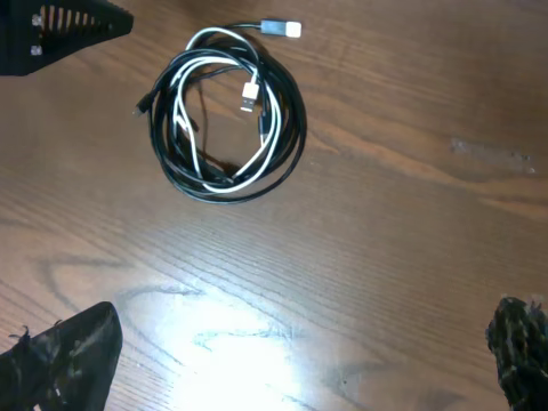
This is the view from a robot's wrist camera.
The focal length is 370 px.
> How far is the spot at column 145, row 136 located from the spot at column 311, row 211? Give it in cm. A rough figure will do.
approximately 19 centimetres
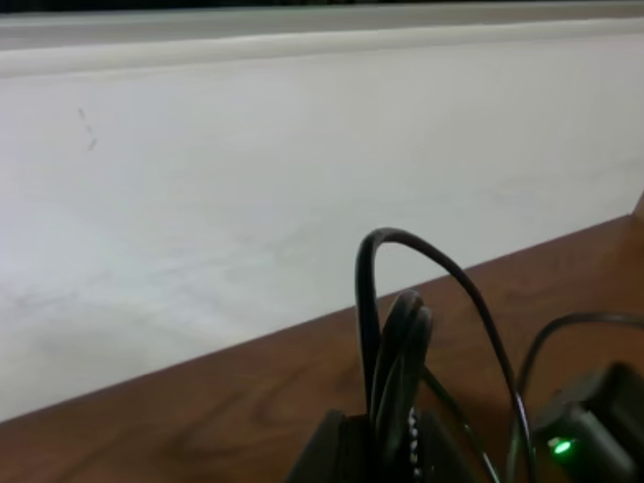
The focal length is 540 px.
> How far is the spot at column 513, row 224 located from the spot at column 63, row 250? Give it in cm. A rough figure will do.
approximately 61 centimetres
